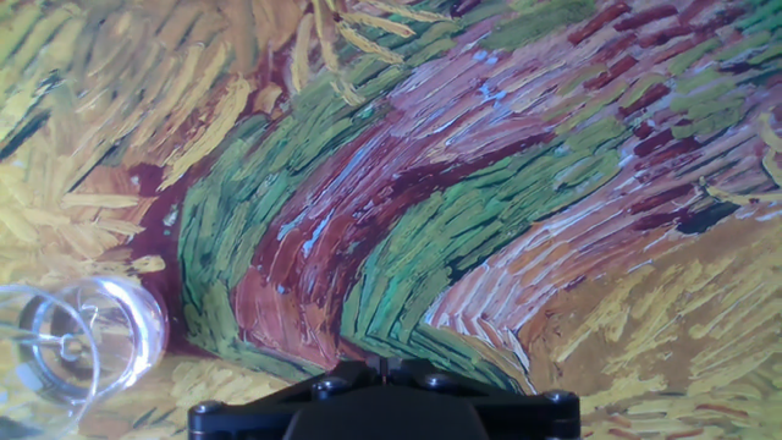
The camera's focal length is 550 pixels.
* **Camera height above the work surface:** 43.2cm.
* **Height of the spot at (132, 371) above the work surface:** 2.1cm.
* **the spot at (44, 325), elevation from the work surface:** 2.0cm.
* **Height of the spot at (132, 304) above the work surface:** 3.0cm.
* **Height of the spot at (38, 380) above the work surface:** 3.8cm.
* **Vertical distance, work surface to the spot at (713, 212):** 0.0cm.
